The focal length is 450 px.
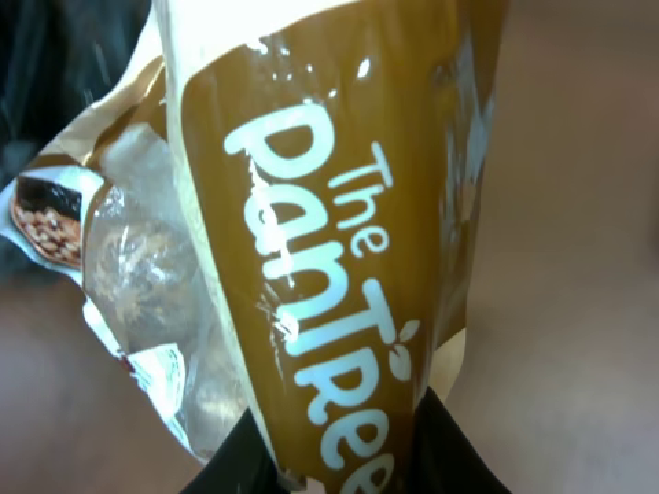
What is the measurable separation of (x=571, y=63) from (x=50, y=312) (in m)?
0.55

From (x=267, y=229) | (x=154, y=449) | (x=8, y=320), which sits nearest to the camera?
(x=267, y=229)

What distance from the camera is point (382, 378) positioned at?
0.200 ft

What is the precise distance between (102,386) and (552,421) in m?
0.35

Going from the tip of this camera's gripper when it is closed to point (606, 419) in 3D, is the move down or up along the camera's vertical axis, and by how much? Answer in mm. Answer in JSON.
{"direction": "down", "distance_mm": 66}

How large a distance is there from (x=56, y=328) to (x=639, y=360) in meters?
0.48

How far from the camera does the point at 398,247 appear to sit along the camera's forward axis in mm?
60

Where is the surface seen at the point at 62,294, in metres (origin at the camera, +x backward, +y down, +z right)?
(-0.459, 0.047, -0.266)

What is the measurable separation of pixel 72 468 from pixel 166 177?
34.7 cm

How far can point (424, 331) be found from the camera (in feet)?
0.21

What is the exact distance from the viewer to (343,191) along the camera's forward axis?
5.7 centimetres

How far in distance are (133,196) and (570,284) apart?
28.2 cm

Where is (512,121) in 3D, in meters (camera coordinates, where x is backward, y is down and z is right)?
(-0.380, -0.110, 0.161)

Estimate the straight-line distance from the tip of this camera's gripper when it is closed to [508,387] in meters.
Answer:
0.22

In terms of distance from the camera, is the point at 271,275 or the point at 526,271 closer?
the point at 271,275

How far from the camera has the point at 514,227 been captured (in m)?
0.33

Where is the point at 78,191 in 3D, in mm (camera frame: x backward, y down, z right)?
(-124, -15, -68)

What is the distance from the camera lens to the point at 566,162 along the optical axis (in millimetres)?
343

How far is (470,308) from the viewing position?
31.1 cm

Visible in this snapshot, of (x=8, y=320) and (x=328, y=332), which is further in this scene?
(x=8, y=320)

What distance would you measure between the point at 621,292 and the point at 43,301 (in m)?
0.51

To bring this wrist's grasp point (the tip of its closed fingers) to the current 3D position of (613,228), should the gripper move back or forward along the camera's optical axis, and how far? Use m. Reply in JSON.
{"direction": "forward", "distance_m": 0.209}

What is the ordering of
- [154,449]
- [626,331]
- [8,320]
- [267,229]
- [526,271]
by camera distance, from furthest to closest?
[8,320] > [154,449] > [526,271] > [626,331] > [267,229]

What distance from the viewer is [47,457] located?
36.8 centimetres

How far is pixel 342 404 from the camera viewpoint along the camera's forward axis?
0.197 ft

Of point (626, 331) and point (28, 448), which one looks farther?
point (28, 448)

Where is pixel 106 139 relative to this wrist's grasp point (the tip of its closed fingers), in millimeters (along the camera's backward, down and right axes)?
(-20, -62, -61)
